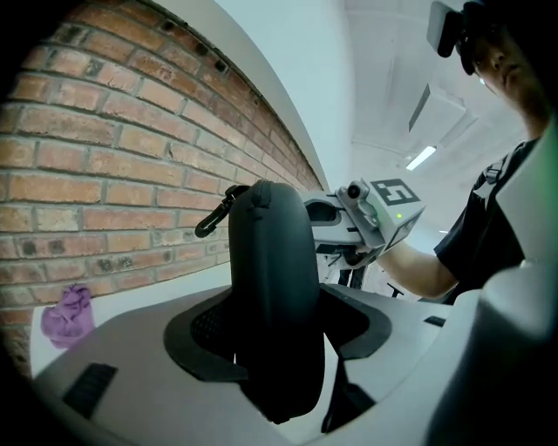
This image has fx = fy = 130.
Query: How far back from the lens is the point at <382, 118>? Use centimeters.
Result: About 163.1 centimeters.
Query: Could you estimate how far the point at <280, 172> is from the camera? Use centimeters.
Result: About 71.7 centimeters.
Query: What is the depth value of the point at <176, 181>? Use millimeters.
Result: About 288 millimeters.
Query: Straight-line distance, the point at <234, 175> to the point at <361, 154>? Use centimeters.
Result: About 363.8 centimeters.
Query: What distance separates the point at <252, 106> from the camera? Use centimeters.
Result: About 38.6 centimeters.
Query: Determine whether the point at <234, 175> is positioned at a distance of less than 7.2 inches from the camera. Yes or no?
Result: No.
